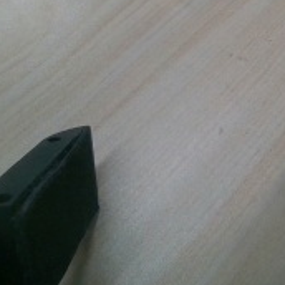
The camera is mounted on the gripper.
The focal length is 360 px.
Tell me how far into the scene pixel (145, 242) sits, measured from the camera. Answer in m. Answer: 0.101 meters
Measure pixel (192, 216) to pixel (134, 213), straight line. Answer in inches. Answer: 0.6 inches
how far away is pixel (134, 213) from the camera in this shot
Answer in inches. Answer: 4.1 inches
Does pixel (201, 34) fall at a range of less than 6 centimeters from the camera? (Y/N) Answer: N
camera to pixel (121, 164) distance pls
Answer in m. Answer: 0.111 meters
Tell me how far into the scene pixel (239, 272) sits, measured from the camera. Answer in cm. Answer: 9.6 centimeters
